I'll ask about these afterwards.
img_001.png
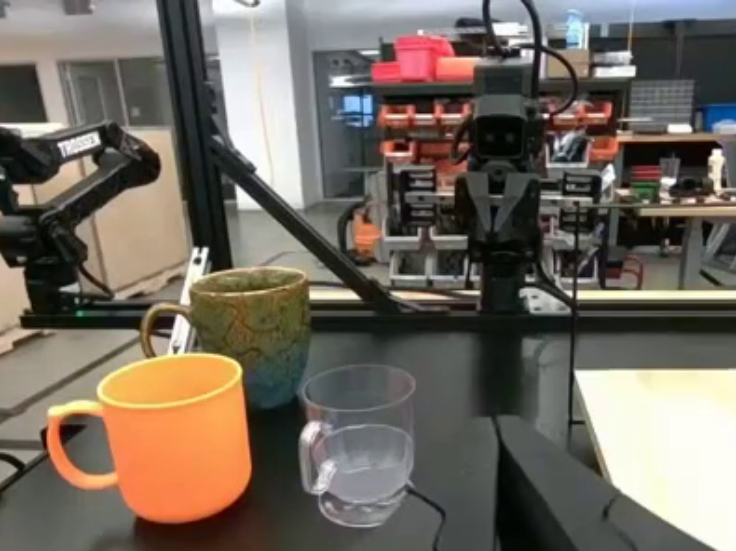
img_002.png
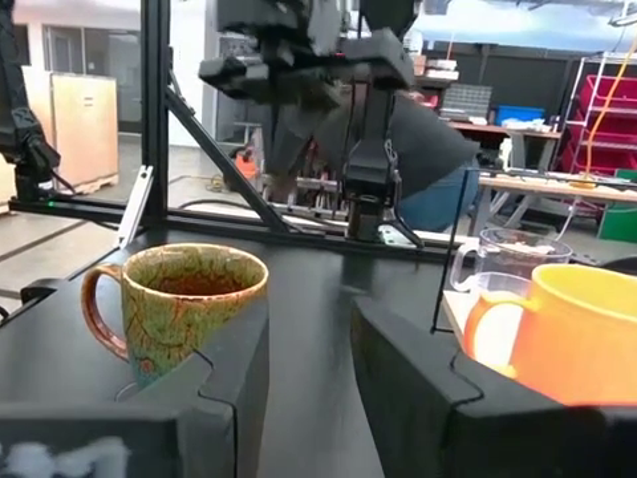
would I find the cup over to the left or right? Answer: Right.
